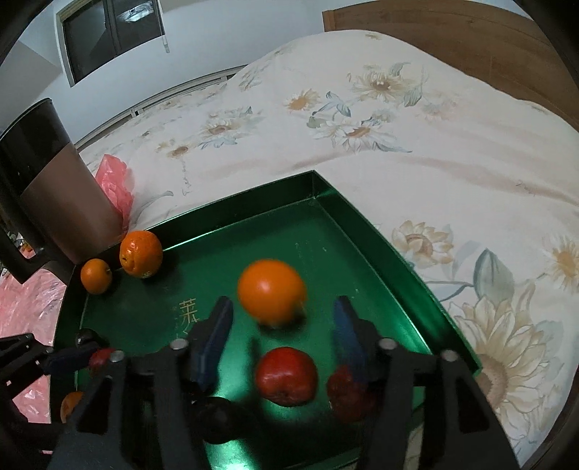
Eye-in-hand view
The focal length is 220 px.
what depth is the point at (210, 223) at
about 21.2 centimetres
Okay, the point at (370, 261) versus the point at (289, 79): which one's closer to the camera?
the point at (370, 261)
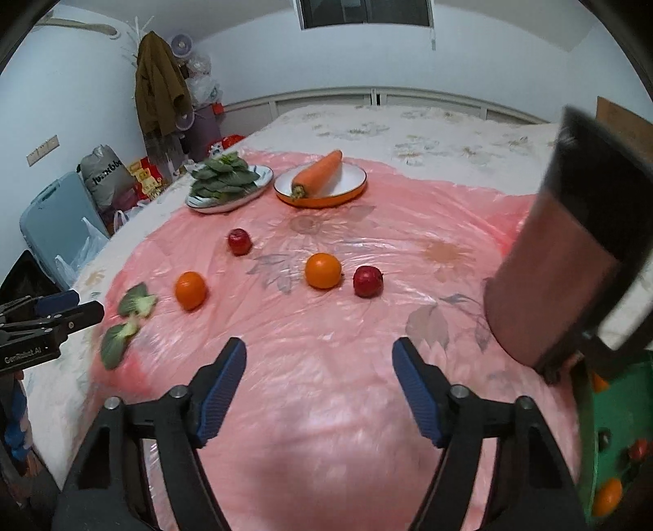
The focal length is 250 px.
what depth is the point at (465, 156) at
about 53.4 centimetres
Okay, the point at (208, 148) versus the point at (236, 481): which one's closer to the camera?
the point at (236, 481)
